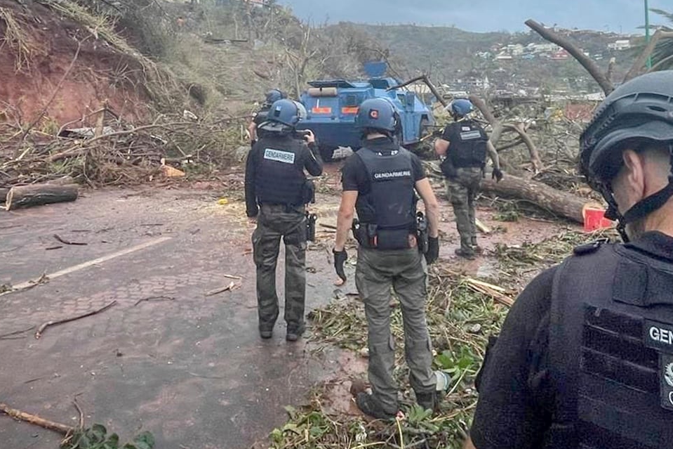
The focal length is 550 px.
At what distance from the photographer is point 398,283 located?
370cm

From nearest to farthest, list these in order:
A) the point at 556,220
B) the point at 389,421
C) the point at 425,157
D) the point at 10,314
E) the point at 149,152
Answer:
the point at 389,421 < the point at 10,314 < the point at 556,220 < the point at 149,152 < the point at 425,157

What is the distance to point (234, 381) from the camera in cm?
372

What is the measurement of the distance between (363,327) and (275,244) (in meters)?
0.97

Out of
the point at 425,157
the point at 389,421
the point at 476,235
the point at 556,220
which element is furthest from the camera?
the point at 425,157

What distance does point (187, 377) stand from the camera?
3.70 m

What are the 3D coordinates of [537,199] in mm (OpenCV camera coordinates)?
(2960, -425, 8897)

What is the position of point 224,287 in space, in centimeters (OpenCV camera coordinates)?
(-110, 60, 537)

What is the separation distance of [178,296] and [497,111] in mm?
13607

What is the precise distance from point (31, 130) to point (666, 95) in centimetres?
1066

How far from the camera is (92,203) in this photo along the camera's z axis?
8.73 meters

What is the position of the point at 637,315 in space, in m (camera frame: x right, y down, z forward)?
(0.52, 0.15, 1.10)

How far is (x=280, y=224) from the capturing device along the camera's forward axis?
174 inches

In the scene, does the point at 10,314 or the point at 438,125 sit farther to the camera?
the point at 438,125

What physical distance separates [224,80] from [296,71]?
3.79 metres

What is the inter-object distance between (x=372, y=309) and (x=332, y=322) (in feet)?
4.04

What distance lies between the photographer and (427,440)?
10.2ft

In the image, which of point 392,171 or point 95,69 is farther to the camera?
point 95,69

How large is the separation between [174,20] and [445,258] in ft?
49.9

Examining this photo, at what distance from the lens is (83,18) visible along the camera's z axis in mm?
14180

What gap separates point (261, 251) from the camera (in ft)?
14.5

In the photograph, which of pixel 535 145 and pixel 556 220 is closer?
pixel 556 220

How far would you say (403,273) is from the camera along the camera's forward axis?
3659 millimetres
